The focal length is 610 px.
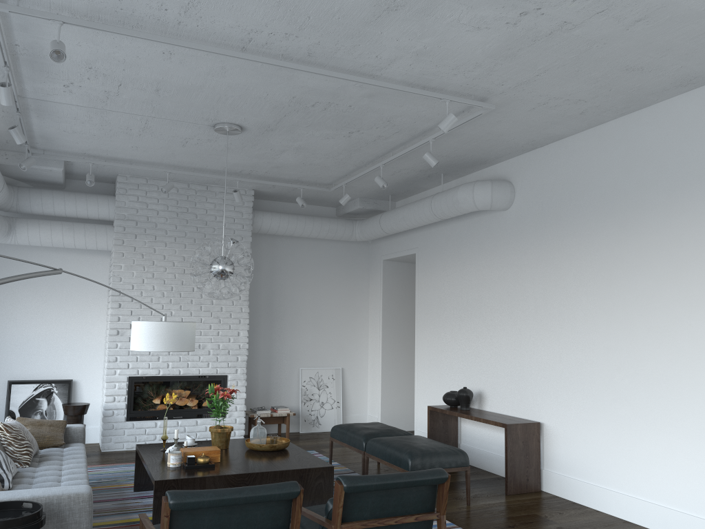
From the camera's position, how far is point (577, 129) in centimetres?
537

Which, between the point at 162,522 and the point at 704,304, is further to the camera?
the point at 704,304

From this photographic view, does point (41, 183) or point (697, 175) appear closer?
point (697, 175)

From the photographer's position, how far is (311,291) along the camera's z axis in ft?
28.8

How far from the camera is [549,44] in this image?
3.80 m

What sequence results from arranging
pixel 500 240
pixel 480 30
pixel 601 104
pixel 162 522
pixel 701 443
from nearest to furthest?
1. pixel 162 522
2. pixel 480 30
3. pixel 701 443
4. pixel 601 104
5. pixel 500 240

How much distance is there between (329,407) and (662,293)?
204 inches

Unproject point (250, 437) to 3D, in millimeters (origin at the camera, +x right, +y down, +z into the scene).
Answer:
(-868, 1481, 5221)

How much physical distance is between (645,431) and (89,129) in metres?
5.39

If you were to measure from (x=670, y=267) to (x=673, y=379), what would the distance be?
0.82 meters

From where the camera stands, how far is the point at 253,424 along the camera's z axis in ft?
25.8

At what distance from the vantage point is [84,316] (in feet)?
24.6

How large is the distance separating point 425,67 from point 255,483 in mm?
3151

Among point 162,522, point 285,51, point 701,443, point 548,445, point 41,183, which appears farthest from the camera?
point 41,183

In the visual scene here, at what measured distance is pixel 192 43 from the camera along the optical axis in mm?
3756

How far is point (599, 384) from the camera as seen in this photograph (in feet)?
16.7

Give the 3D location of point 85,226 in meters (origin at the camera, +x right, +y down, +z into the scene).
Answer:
(-3.14, -0.44, 7.19)

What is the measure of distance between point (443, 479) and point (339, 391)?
558 cm

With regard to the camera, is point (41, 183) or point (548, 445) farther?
point (41, 183)

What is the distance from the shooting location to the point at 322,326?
880cm

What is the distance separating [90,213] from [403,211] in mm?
3728

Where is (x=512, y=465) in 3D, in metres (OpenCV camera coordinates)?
(1.43, 1.79, 5.46)

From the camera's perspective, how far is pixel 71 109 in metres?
5.11
